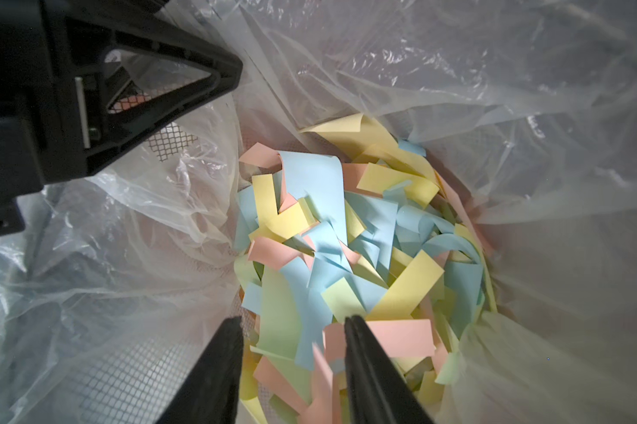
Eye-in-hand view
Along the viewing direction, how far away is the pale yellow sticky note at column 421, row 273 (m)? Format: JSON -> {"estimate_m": 0.18}
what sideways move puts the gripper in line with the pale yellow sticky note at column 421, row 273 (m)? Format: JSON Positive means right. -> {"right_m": 0.08}
